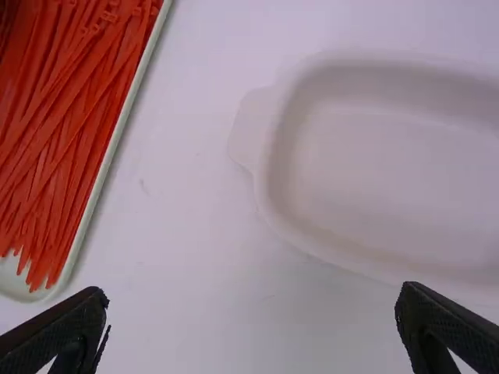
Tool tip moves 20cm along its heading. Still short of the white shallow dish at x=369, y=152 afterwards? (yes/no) No
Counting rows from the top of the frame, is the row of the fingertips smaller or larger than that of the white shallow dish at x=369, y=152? Larger
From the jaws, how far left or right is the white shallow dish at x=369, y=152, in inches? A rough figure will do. right 4
